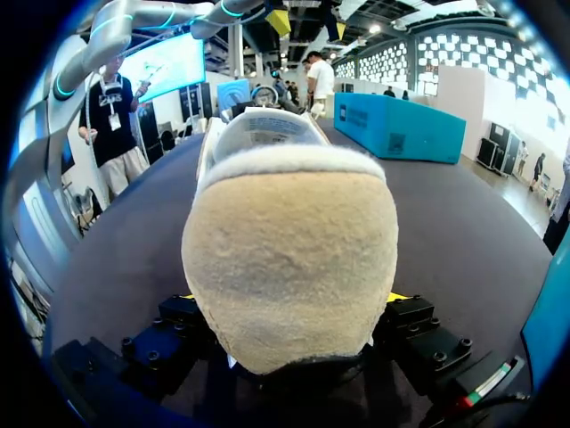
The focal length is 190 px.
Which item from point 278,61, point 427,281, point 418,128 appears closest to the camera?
point 427,281

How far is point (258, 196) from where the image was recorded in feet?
0.156

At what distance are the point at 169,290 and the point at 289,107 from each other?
340.9 centimetres

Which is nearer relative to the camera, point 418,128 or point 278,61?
point 418,128

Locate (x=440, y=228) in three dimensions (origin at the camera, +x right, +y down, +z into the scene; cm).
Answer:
(17.9, 1.2, 18.6)

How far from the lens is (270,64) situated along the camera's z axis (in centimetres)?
451.5

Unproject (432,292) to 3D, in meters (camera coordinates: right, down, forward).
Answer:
(0.116, 0.063, 0.122)

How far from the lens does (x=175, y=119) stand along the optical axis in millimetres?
3227

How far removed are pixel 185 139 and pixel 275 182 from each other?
902 millimetres

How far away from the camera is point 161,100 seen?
8.369ft

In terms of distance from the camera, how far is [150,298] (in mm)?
123

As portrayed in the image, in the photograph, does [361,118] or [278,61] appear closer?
[361,118]

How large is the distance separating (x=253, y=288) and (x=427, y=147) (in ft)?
1.596

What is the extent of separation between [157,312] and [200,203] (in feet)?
0.459

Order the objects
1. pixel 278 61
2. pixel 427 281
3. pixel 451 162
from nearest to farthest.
pixel 427 281, pixel 451 162, pixel 278 61

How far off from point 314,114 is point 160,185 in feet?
7.714

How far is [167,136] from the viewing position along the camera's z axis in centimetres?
255.0

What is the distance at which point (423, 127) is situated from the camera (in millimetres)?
321

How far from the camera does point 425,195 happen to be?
0.808ft

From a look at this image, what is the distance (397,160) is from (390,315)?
39.4cm

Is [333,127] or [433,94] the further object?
[433,94]

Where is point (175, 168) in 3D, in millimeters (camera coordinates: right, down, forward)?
(-308, -130, 390)

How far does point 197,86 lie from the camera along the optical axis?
3.183 meters
